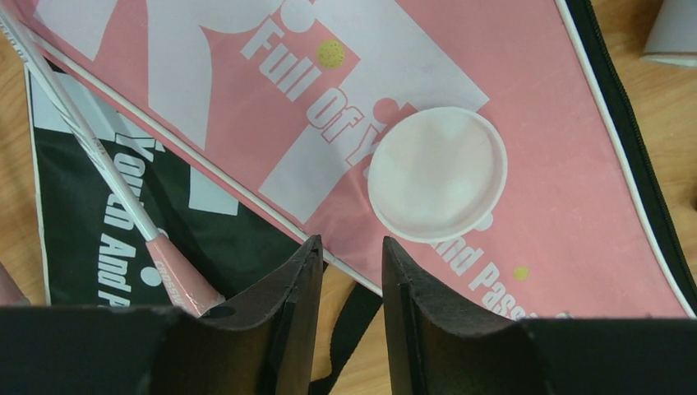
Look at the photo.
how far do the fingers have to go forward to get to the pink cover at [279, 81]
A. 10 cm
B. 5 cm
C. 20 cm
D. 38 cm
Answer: B
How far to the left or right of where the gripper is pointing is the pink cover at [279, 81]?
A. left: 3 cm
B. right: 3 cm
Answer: A
